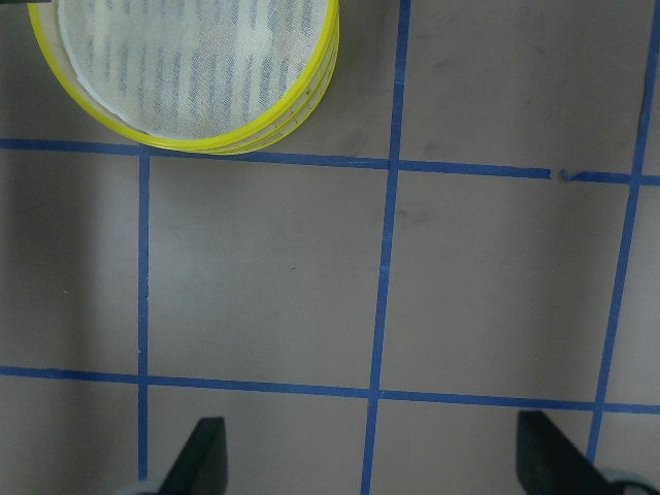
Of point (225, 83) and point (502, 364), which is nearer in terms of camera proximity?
point (225, 83)

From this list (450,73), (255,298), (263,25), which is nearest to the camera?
(263,25)

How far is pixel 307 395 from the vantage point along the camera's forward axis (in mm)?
506

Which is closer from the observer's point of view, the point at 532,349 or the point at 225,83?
the point at 225,83

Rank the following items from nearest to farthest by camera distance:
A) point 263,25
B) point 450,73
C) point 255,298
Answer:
point 263,25 → point 450,73 → point 255,298

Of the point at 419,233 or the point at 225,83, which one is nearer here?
the point at 225,83

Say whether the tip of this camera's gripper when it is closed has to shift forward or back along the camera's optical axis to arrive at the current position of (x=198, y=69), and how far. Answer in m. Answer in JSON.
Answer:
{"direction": "forward", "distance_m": 0.208}

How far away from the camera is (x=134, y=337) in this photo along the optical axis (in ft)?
1.63

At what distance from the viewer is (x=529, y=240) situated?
47.6 cm

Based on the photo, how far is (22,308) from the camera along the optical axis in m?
0.49

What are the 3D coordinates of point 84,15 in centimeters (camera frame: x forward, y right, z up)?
(35.9, -19.1, 17.3)

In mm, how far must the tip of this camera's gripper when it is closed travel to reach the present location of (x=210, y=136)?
279

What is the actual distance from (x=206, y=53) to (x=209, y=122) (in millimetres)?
52

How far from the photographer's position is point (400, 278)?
0.48 meters

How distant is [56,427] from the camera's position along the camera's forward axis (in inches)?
20.28

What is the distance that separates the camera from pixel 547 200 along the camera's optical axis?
469 millimetres

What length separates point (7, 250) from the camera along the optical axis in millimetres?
483

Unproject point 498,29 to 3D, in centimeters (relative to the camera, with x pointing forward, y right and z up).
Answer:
(44.3, 15.1, 20.0)

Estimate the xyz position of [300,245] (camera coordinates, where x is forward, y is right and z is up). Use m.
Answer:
(0.479, -0.036, -0.002)

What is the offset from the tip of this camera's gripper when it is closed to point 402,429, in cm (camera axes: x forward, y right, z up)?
(35.1, 6.0, -13.9)

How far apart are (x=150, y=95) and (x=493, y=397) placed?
0.44 metres

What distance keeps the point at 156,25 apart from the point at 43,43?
80 millimetres

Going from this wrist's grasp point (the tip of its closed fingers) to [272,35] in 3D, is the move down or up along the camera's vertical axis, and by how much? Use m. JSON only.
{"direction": "up", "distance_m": 0.219}

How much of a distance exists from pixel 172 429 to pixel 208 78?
367 millimetres

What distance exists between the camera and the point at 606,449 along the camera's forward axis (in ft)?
1.68

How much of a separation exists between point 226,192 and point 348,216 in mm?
123

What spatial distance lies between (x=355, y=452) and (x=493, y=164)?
0.34m
